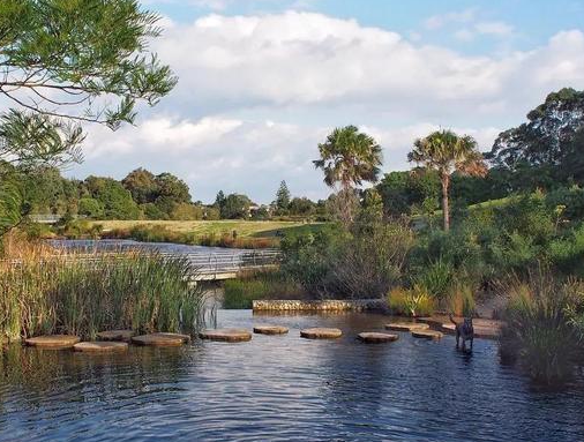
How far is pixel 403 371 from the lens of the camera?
1183 cm

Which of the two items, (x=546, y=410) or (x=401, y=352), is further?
(x=401, y=352)

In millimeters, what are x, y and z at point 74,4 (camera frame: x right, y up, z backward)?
(-1719, 1714, -5516)

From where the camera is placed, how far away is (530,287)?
46.2ft

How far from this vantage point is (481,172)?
40.1 meters

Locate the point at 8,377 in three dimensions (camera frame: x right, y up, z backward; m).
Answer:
(-4.35, -2.41, -10.87)

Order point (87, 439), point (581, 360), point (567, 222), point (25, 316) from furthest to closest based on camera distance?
1. point (567, 222)
2. point (25, 316)
3. point (581, 360)
4. point (87, 439)

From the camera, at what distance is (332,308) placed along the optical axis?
824 inches

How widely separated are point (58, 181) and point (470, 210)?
120ft

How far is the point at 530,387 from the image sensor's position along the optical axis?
10690mm

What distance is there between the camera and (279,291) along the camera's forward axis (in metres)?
23.7

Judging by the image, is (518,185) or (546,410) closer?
(546,410)

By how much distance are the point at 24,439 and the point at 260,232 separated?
55.2 m

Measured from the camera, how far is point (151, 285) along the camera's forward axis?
15.2 metres

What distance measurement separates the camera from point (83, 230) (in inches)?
2330

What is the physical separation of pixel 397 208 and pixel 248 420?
48.3m

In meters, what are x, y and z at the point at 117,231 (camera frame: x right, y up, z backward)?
(-15.34, -0.91, -61.87)

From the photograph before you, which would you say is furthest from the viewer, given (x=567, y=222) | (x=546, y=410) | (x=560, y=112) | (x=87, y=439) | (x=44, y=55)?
(x=560, y=112)

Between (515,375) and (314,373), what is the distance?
127 inches

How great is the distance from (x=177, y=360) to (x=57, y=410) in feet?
11.6

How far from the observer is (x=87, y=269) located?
48.4ft

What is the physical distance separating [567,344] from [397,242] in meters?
11.2

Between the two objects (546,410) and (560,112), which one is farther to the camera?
(560,112)
